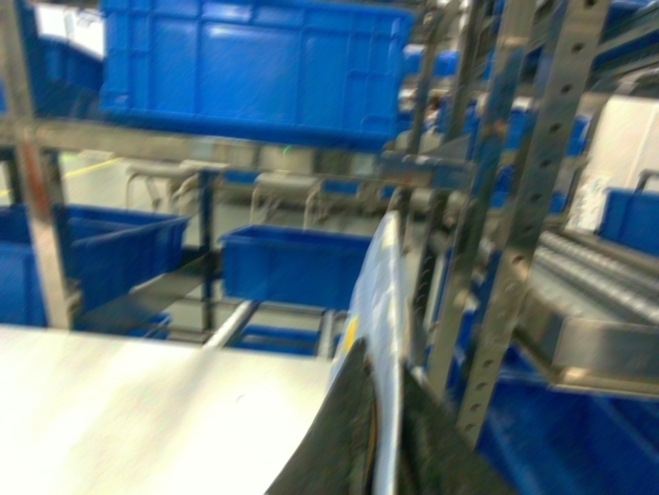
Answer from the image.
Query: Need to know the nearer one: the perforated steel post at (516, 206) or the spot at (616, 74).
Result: The perforated steel post at (516, 206).
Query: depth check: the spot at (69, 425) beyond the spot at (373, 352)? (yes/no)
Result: Yes.
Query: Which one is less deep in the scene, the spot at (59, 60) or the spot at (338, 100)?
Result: The spot at (338, 100).
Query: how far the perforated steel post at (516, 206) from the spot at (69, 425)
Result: Approximately 682 mm.
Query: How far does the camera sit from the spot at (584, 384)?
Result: Approximately 565 mm.
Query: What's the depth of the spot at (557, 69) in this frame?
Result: Approximately 544 mm.
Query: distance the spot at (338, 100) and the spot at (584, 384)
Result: Approximately 513 mm.
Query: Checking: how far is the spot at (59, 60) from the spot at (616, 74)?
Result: Approximately 1376 mm.
